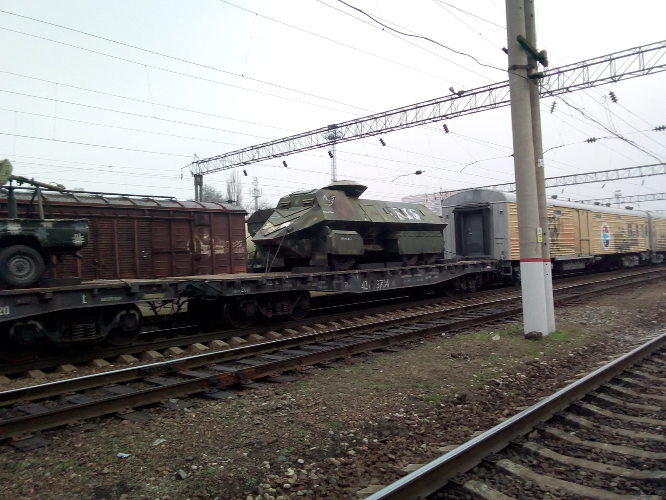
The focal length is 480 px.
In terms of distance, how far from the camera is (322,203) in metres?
11.8

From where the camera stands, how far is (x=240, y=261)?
15750 millimetres

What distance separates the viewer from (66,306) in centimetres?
771

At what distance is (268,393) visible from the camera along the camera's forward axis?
5.98 meters

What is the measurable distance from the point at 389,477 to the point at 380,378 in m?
2.71

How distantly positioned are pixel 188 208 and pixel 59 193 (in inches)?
132

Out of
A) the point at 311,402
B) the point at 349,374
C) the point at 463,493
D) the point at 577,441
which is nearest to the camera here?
the point at 463,493

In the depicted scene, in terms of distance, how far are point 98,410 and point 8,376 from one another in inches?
122

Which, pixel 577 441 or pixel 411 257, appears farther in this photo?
pixel 411 257

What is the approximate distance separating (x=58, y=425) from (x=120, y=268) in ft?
27.9

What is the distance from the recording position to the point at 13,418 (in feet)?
16.7

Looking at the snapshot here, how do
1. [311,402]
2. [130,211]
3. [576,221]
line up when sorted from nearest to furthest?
[311,402] → [130,211] → [576,221]

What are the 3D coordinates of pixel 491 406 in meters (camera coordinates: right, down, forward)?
(1.77, 1.75, 5.41)

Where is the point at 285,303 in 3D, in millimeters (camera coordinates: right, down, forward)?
(-1078, 1211, 11047)

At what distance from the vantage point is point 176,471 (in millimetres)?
3988

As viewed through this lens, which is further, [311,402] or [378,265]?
[378,265]

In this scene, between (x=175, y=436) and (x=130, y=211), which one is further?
(x=130, y=211)

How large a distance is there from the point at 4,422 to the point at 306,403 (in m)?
3.01

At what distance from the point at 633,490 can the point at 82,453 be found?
4.55m

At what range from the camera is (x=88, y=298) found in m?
7.94

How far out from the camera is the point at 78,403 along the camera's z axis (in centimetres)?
557

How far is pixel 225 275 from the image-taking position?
37.8 feet

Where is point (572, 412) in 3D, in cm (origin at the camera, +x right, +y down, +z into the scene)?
(258, 174, 521)
